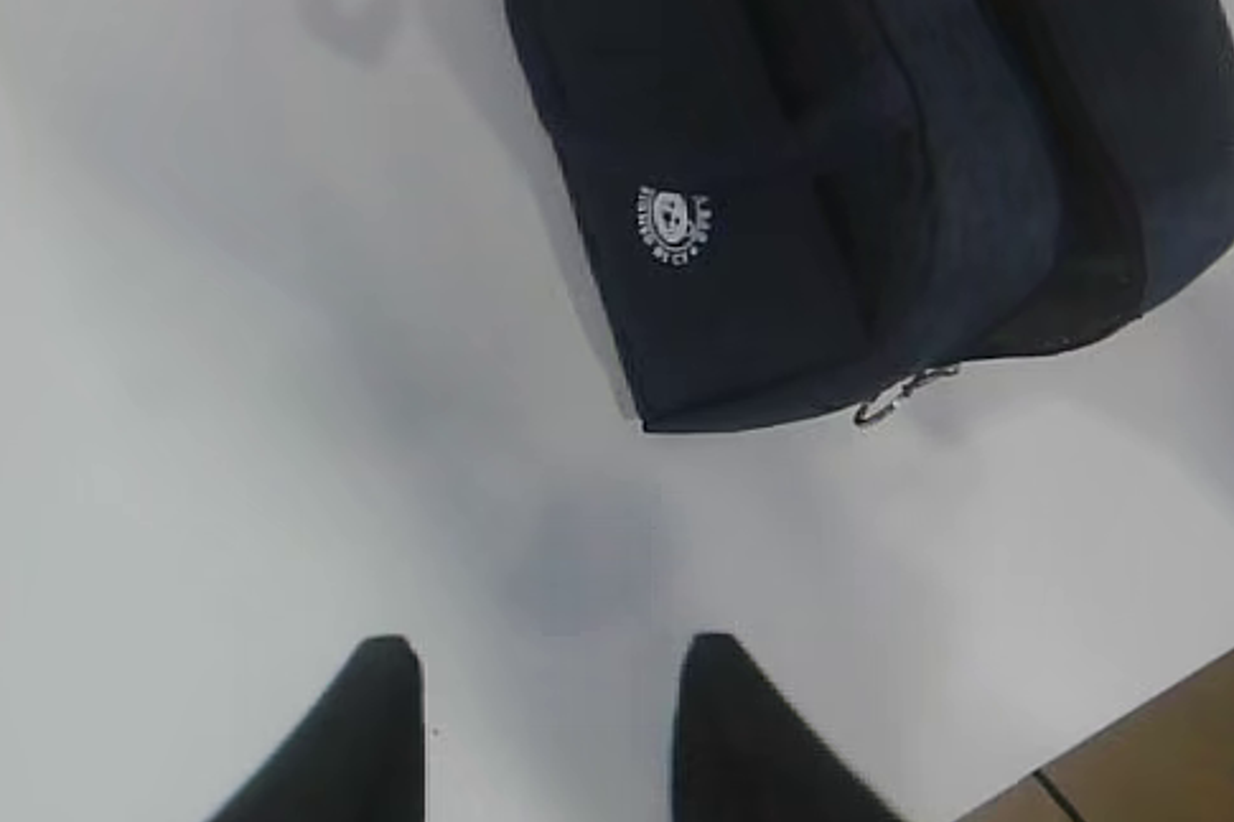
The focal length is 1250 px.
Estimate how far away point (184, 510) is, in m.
0.422
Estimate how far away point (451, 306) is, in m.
0.462
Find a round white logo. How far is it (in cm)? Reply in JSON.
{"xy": [672, 222], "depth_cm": 40.9}
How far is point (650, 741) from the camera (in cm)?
45.3
